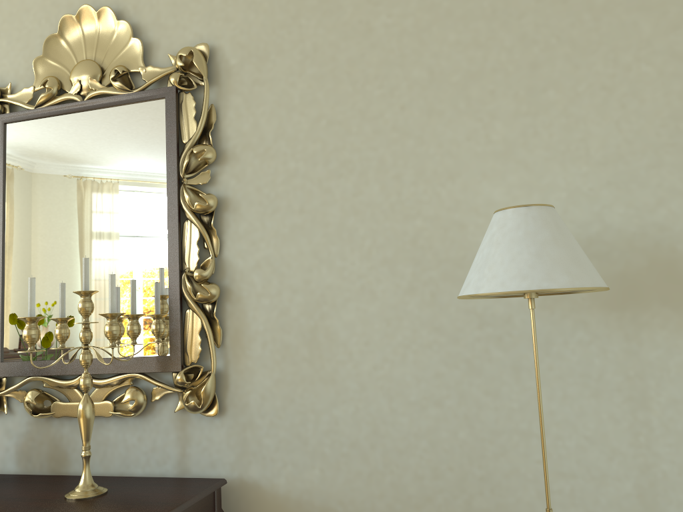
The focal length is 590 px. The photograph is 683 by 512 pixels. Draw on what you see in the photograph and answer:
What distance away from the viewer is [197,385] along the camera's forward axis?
2.10 meters

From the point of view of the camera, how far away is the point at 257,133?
7.05 ft

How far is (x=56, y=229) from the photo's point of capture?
2.27 m

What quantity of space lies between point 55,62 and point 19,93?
20 cm

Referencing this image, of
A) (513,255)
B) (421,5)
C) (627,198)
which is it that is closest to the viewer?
(513,255)

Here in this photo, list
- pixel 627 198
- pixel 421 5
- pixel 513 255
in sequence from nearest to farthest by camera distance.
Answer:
pixel 513 255 < pixel 627 198 < pixel 421 5

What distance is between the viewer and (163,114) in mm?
2198

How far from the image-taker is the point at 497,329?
187cm

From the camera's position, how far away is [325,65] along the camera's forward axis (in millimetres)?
2106

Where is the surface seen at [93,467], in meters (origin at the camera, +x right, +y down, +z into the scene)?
(-0.92, 0.79, 2.19)

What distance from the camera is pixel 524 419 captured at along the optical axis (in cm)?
183

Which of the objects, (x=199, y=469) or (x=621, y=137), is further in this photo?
(x=199, y=469)

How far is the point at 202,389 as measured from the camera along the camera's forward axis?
2032 mm

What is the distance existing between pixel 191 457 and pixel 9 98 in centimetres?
163

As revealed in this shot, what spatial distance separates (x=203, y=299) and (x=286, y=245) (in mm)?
348

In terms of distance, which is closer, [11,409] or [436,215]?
[436,215]

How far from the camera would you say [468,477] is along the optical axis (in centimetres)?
185

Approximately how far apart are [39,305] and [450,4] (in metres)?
1.87

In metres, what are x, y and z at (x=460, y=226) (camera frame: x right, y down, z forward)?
(0.39, -0.10, 1.93)

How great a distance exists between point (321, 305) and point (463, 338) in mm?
489

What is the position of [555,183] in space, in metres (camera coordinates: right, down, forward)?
(0.68, -0.23, 1.87)

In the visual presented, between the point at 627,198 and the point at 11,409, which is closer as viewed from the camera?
the point at 627,198

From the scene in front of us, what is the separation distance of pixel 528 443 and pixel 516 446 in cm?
4
